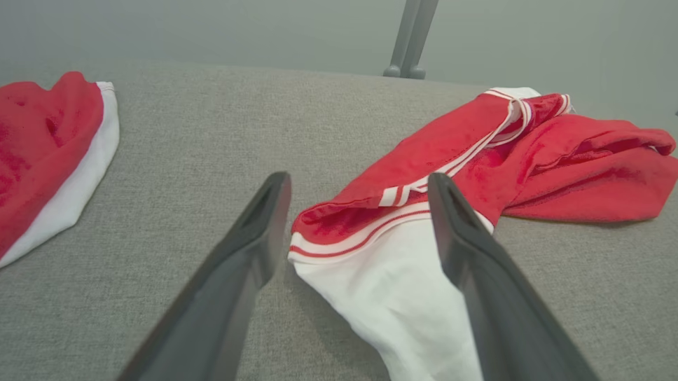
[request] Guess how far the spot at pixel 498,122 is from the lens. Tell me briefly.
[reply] 10.9 inches or so.
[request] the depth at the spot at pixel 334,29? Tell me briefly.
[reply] Roughly 26.8 inches from the viewpoint.
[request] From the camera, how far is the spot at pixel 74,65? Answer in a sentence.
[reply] It's about 14.2 inches away.
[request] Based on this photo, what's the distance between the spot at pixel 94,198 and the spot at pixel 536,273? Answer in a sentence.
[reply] I get 12.4 inches.
